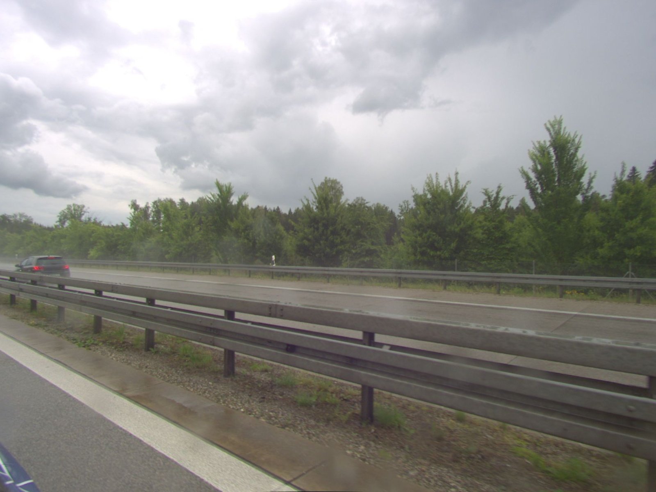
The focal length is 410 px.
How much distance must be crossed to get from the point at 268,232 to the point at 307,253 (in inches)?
166

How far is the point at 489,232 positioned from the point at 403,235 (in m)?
3.97

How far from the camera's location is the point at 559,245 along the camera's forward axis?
16727 mm

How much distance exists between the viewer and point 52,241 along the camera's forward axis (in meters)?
56.5

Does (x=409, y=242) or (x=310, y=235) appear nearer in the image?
(x=409, y=242)

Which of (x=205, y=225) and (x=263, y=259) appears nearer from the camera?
(x=263, y=259)

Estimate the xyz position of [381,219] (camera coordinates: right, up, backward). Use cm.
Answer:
(316, 150, -2444)

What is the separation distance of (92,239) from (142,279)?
944 inches

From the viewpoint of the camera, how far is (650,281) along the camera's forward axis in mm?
12197

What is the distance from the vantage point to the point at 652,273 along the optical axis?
1422cm

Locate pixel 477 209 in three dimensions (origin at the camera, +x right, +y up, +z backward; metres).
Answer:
(6.79, 1.61, -18.89)

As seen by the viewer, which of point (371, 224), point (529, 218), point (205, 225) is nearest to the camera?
point (529, 218)

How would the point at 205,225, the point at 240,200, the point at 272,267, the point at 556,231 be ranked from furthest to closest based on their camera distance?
1. the point at 205,225
2. the point at 240,200
3. the point at 272,267
4. the point at 556,231

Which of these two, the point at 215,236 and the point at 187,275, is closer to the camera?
the point at 187,275

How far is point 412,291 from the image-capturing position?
1640cm

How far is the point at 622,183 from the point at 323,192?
14.5 meters

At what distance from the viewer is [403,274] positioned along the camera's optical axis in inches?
682

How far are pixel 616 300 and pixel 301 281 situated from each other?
13164 millimetres

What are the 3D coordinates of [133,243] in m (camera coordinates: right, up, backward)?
(-18.82, 0.24, -38.94)

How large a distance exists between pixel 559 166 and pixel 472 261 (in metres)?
5.50

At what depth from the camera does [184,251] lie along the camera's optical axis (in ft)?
113

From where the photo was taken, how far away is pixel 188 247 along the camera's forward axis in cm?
3298

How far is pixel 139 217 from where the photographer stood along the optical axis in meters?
40.8
